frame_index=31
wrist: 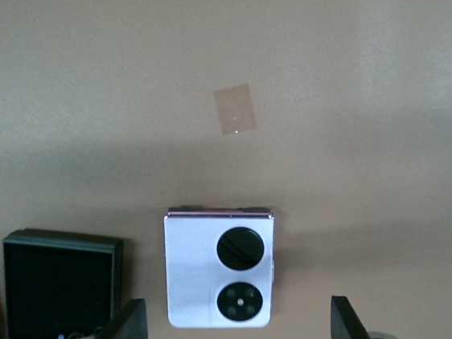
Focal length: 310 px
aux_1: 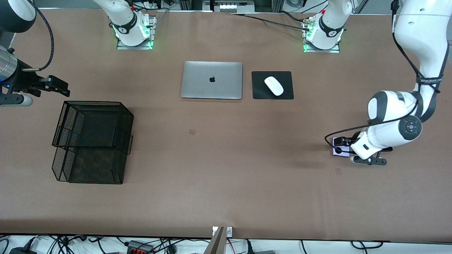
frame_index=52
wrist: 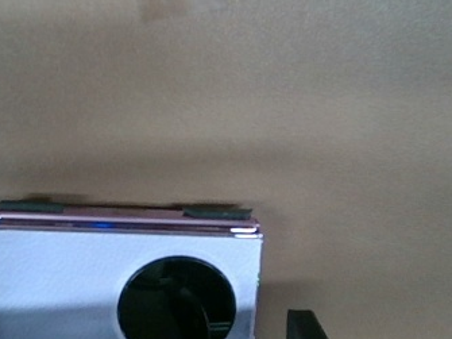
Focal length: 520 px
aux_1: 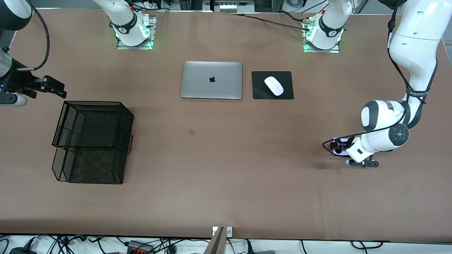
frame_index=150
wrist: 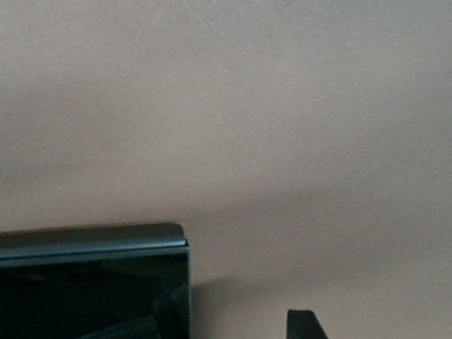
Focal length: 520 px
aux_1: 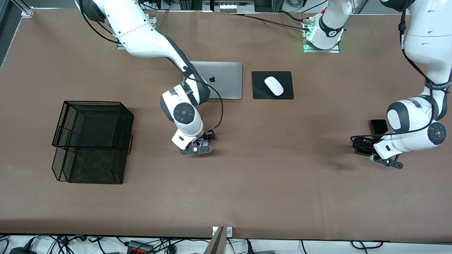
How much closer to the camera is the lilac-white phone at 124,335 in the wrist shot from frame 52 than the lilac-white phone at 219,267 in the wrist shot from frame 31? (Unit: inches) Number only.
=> 2.9
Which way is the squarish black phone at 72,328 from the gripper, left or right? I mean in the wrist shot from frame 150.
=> left
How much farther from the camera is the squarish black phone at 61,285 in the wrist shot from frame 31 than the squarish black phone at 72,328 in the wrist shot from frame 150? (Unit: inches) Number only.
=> 2.1
